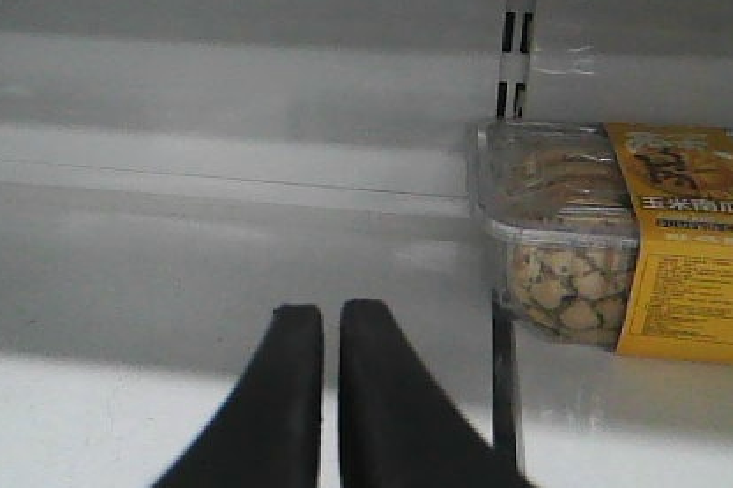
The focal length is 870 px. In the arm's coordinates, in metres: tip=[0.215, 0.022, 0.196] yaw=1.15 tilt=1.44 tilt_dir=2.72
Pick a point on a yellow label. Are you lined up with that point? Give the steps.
Yellow label: at (679, 242)
Going straight down, the gripper lands: below the picture
Error right in the picture ~ 0.181 m
Error up in the picture ~ 0.269 m
Picture right, in the arm's axes = (cos(yaw), sin(yaw)) = (cos(1.15), sin(1.15)) = (0.408, 0.913)
Picture up, in the arm's axes = (-sin(yaw), cos(yaw)) = (-0.913, 0.408)
Move = error right * picture right + error up * picture up = 0.181 * (0.408, 0.913) + 0.269 * (-0.913, 0.408) = (-0.172, 0.275) m
New position = tip + move = (0.215, 0.022) + (-0.172, 0.275) = (0.043, 0.297) m
Distance to move = sqrt((-0.172)**2 + 0.275**2) = 0.324 m
Lined up (within 0.02 m)? 0.324 >= 0.02, so no
